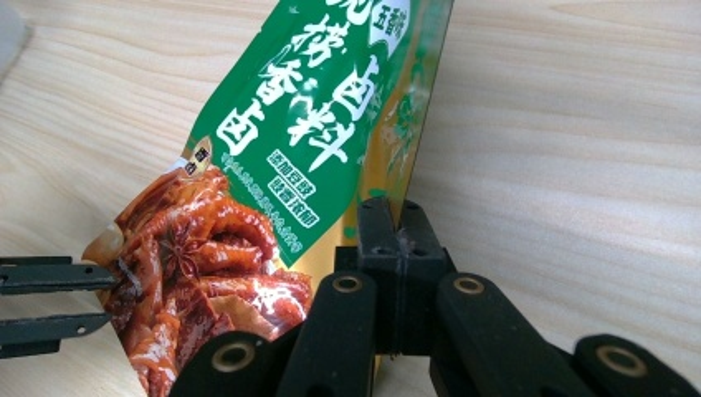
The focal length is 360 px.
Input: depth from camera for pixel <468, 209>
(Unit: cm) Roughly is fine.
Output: 15
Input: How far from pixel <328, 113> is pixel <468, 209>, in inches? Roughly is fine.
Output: 3
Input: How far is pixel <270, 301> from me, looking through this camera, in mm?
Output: 145
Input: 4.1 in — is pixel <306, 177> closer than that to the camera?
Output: no
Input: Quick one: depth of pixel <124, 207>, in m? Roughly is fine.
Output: 0.20
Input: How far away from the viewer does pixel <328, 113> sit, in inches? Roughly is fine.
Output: 6
